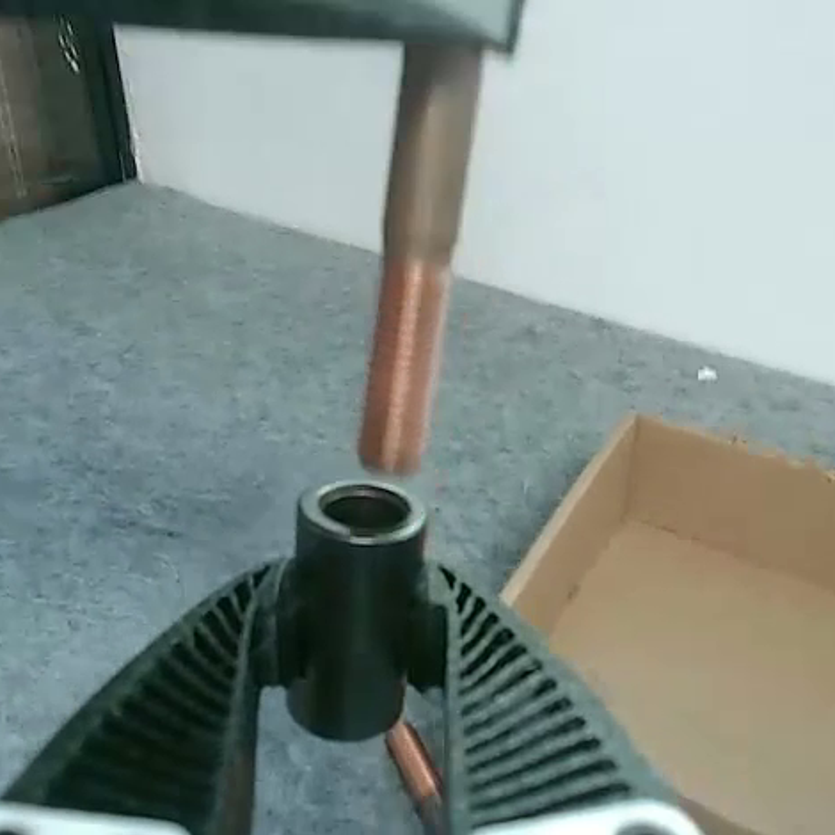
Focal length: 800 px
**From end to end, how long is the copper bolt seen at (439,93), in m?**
About 0.054 meters.

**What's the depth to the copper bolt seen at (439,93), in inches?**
Roughly 3.7 inches.

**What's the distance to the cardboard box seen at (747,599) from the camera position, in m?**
Its depth is about 0.300 meters.

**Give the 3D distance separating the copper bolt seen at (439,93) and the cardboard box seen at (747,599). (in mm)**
About 262 millimeters apart.

